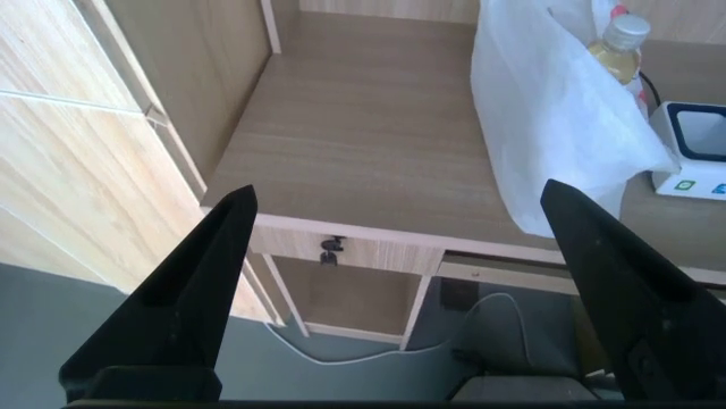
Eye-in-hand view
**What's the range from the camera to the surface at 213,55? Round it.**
approx. 48 cm

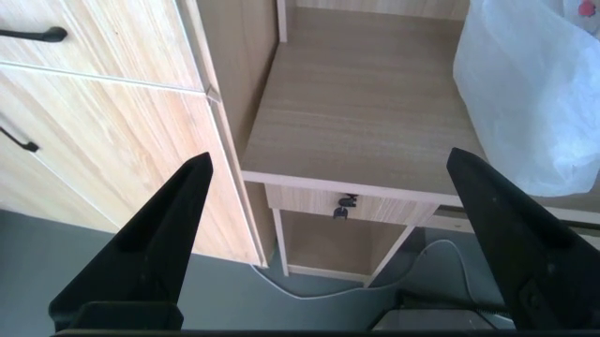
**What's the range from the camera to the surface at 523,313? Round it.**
approx. 9 cm

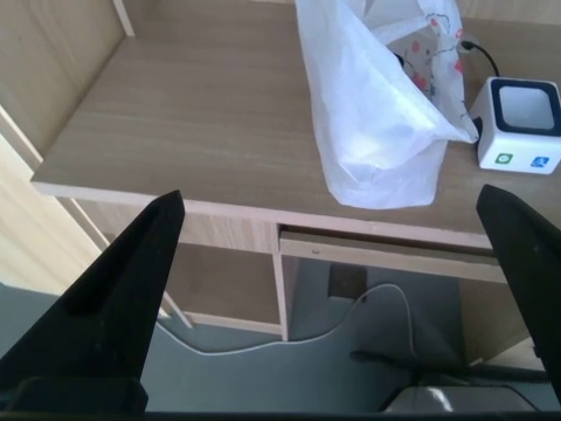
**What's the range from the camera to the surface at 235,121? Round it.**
approx. 54 cm

